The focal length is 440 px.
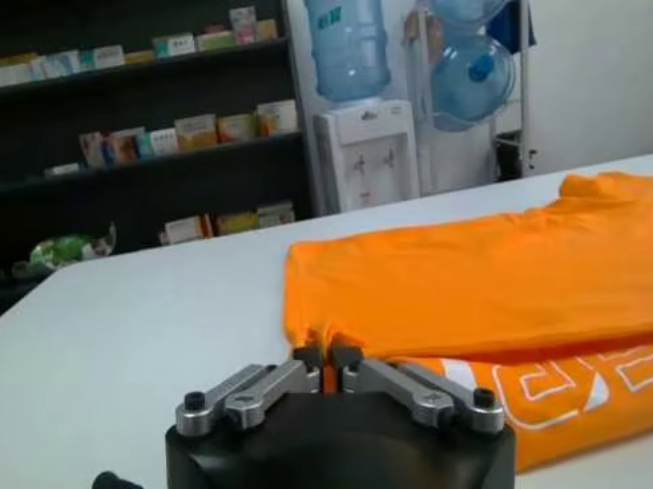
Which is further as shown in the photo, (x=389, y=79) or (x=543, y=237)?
(x=389, y=79)

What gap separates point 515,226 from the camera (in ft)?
1.517

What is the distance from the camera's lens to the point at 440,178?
6.347 ft

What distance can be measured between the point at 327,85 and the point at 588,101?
1217 mm

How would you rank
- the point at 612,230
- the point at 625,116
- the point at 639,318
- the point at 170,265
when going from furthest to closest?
the point at 625,116, the point at 170,265, the point at 612,230, the point at 639,318

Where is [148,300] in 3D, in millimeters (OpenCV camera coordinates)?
(-183, 58, 437)

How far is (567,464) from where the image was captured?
19.6 centimetres

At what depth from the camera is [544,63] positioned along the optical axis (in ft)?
6.151

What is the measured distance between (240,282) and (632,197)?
0.426 m

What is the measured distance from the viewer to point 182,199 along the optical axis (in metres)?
1.778

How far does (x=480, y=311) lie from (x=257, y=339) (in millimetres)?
167

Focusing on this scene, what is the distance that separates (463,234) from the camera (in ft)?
1.523

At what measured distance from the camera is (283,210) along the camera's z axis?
1.785 meters

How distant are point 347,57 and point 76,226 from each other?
1260mm

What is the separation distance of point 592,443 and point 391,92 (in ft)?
5.264

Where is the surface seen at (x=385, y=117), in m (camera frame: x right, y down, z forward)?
(0.193, -0.422, 1.469)

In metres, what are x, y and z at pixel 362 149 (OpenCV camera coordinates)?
(0.120, -0.323, 1.498)

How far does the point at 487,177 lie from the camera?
6.445 ft

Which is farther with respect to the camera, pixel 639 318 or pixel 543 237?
pixel 543 237

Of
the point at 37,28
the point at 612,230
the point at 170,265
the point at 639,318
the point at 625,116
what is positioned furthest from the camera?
the point at 625,116

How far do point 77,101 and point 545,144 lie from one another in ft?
6.467

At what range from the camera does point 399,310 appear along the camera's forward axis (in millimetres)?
341

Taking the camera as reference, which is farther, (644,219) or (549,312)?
(644,219)
